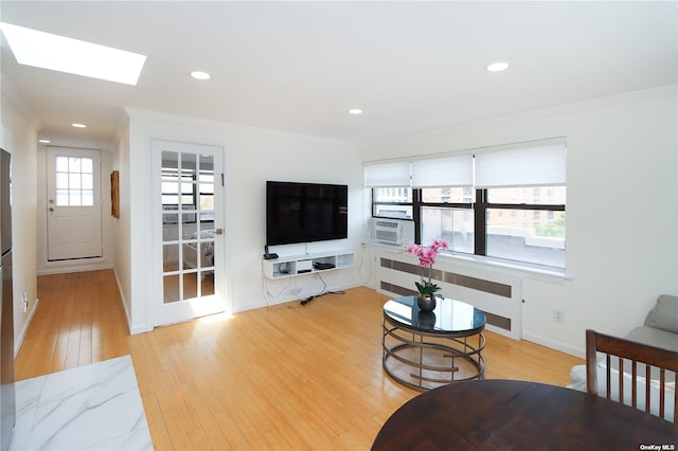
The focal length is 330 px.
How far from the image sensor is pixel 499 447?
2.95ft

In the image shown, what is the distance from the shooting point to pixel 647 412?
3.67 ft

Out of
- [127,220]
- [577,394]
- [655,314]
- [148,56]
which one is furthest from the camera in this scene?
[127,220]

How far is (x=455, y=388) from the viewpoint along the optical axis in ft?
3.92

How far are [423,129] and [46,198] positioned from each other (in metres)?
6.42

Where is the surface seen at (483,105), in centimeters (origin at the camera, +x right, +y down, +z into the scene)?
(134, -112, 309)

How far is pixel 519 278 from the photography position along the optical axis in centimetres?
335

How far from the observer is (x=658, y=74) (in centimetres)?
235

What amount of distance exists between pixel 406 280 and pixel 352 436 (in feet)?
8.97

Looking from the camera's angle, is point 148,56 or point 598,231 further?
point 598,231

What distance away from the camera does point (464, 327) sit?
2418 mm

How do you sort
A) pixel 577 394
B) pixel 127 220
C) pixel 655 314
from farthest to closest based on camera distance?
pixel 127 220
pixel 655 314
pixel 577 394

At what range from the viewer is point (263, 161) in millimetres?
4254

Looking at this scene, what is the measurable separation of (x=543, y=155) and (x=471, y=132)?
0.83 metres

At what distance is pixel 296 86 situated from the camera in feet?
8.60

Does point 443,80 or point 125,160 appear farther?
point 125,160

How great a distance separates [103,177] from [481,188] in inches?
259

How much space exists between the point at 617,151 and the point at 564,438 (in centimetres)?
283

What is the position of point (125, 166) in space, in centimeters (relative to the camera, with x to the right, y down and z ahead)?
(-239, -66, 372)

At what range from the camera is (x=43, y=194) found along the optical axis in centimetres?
577

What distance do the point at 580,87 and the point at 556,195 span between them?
105 centimetres

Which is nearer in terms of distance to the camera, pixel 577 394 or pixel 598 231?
pixel 577 394

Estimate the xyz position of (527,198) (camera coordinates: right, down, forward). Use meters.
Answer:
(1.96, -0.28, 3.46)
